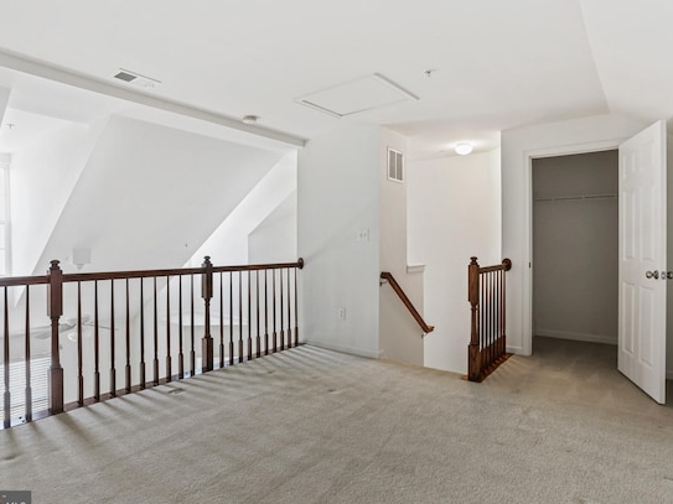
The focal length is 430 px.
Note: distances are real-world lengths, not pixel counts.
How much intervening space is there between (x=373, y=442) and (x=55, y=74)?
3.14 meters

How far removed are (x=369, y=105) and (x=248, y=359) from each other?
268 centimetres

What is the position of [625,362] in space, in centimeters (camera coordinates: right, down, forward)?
(248, 95, 362)

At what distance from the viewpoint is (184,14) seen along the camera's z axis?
223cm

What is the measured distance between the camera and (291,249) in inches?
269

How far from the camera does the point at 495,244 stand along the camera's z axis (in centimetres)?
553

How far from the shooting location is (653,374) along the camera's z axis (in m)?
3.06

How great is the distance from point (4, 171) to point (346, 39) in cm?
520

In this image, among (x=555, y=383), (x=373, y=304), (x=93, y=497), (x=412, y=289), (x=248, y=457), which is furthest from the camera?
(x=412, y=289)

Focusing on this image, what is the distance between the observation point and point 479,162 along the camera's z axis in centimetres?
565

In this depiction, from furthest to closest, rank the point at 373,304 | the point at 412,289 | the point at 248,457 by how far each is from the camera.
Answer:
the point at 412,289 → the point at 373,304 → the point at 248,457

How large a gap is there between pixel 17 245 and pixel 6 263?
0.29 meters

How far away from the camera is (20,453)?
91.9 inches

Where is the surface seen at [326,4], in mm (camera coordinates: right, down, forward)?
(-48, -1231, 2123)

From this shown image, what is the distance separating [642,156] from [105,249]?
5643 mm

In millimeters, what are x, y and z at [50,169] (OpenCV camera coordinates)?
(-3151, -915, 4740)

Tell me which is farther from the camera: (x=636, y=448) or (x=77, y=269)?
(x=77, y=269)

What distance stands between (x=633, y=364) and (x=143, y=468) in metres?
3.63

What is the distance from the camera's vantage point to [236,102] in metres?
3.63

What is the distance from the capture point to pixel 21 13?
7.22ft

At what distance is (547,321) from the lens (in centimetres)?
535

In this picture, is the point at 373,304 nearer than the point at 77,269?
Yes

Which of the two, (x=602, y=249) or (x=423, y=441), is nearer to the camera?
(x=423, y=441)
